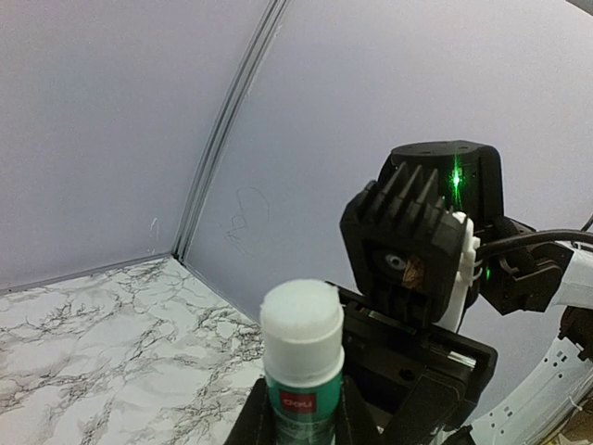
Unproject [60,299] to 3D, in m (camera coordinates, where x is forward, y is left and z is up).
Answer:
(0.437, 0.433, -0.127)

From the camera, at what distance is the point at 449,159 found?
164 mm

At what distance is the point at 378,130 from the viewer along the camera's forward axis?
1.897 ft

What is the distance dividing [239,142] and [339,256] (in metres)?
0.354

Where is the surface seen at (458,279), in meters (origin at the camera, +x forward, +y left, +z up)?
(0.115, -0.063, -0.020)

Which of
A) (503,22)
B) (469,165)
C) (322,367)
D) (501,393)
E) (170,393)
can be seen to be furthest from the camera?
(501,393)

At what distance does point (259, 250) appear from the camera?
721 millimetres

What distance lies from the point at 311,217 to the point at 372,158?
0.577 feet

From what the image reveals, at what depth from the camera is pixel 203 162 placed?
73.5 cm

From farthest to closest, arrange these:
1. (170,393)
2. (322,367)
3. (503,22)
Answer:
(503,22)
(170,393)
(322,367)

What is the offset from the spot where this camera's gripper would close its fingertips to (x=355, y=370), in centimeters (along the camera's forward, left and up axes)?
(4.2, -2.4, -1.2)

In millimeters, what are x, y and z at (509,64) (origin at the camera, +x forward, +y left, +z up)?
(450, -393, 313)

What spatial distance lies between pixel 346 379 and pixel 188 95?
656 mm

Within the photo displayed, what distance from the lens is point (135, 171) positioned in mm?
577

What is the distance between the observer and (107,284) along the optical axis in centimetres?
54.3

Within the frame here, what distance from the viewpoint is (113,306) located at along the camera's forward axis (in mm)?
499

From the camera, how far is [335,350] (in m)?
0.063

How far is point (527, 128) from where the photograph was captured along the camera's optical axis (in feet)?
1.491

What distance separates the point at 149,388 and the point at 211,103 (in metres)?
0.595

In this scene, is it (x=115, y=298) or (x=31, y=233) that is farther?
(x=115, y=298)

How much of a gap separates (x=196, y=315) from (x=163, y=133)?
15.01 inches

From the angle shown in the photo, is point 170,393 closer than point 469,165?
No

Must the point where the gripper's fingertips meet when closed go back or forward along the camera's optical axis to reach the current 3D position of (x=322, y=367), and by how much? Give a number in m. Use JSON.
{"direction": "back", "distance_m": 0.031}

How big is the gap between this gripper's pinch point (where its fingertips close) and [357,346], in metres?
0.047

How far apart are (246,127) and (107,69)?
14.05 inches

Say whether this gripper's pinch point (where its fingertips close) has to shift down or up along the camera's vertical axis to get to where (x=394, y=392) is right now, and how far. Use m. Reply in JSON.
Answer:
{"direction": "down", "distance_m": 0.020}

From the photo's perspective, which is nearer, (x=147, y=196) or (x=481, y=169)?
(x=481, y=169)
